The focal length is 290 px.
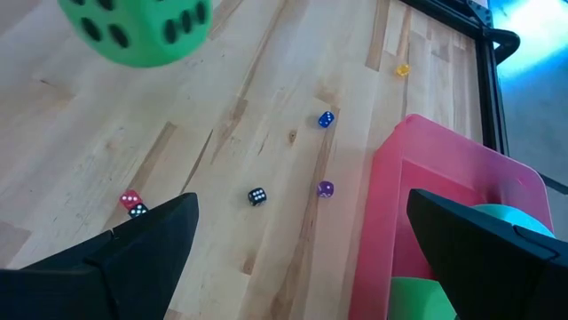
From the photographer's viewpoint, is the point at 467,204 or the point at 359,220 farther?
the point at 467,204

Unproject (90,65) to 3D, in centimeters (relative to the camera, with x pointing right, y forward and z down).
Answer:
(-19.6, 29.5, -9.7)

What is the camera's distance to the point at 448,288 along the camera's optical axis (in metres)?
0.087

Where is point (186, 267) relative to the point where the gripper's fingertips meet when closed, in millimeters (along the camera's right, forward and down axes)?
(-91, 135, 72)

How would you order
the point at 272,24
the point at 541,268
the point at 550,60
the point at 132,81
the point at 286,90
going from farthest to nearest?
1. the point at 550,60
2. the point at 272,24
3. the point at 286,90
4. the point at 132,81
5. the point at 541,268

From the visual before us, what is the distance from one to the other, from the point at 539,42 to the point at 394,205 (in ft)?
11.373

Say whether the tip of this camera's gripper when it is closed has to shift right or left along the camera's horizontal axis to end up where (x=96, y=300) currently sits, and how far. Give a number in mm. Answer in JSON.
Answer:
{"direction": "left", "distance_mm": 48}

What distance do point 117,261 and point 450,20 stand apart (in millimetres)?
649

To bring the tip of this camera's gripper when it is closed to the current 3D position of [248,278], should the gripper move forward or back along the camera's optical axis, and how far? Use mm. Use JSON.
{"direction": "forward", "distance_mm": 146}

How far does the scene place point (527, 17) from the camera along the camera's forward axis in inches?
109.78

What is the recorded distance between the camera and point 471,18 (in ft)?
1.772

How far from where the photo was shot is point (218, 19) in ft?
1.224

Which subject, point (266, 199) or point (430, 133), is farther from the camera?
point (430, 133)

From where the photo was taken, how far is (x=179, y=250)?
3.61 inches

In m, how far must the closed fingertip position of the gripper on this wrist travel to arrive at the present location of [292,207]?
0.189

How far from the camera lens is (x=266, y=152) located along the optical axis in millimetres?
313

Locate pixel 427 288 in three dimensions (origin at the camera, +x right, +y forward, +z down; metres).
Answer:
(0.111, 0.219, 0.098)

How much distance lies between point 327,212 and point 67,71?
0.975 feet

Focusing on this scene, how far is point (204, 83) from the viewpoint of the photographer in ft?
1.070

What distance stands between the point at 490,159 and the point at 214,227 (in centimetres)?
31.3

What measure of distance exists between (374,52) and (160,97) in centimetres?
31.6

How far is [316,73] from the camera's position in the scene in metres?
0.384

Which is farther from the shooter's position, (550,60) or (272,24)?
(550,60)

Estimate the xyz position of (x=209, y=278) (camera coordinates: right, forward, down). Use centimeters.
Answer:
(-6.2, 24.6, 10.1)

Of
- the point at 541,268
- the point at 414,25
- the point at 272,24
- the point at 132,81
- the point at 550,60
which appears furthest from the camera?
the point at 550,60

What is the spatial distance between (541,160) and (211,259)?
95.01 inches

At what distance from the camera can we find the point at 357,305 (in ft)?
0.834
